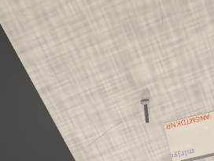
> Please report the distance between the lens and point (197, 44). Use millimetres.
From the lens, point (197, 44) is about 193 millimetres away.
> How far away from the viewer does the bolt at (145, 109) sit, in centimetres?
The distance between the lens and the bolt at (145, 109) is 20.9 centimetres.
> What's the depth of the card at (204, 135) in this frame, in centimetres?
The depth of the card at (204, 135) is 20.4 centimetres.
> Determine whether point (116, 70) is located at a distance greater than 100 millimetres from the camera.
Yes.
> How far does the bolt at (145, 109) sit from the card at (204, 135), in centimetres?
Going straight from the card at (204, 135) to the bolt at (145, 109) covers 7.5 centimetres.
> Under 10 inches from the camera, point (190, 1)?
Yes.
